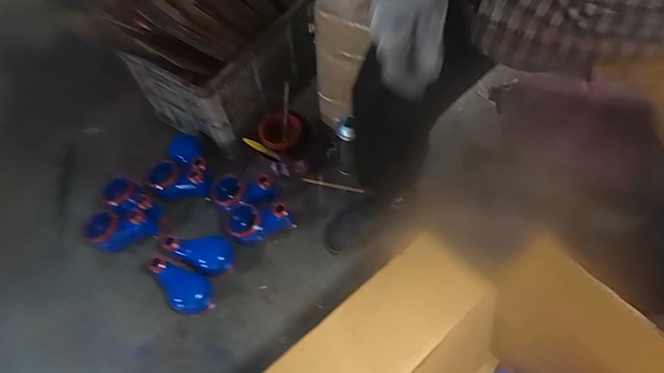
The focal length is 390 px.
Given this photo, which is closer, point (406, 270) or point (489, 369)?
point (406, 270)

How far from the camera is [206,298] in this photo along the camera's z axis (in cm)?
80.5

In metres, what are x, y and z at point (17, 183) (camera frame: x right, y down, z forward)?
(-0.683, -0.008, 0.837)

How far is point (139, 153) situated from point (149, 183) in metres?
0.274

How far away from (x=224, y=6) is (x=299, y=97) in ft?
1.212

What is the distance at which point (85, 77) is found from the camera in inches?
44.25

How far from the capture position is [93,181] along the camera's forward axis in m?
1.007

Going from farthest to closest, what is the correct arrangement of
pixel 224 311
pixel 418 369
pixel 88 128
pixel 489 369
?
pixel 88 128, pixel 224 311, pixel 489 369, pixel 418 369

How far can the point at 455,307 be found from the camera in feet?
1.825

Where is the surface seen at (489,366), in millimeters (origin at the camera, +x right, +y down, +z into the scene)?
(304, 347, 754)

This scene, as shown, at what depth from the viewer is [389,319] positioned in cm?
56.5

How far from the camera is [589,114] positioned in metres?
0.782

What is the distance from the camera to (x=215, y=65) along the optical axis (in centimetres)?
84.2

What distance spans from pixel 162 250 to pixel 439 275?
56.1 cm

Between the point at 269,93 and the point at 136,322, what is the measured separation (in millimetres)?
617

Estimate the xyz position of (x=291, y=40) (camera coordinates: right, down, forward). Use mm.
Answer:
(-101, -367, 992)

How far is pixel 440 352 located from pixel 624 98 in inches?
24.04

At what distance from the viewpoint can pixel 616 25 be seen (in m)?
0.379

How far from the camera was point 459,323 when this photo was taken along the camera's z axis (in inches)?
21.67

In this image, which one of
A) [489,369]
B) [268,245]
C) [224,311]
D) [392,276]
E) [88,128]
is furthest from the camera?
[88,128]

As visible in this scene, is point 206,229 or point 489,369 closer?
point 489,369

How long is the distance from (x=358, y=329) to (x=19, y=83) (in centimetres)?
102.1

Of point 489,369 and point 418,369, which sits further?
point 489,369
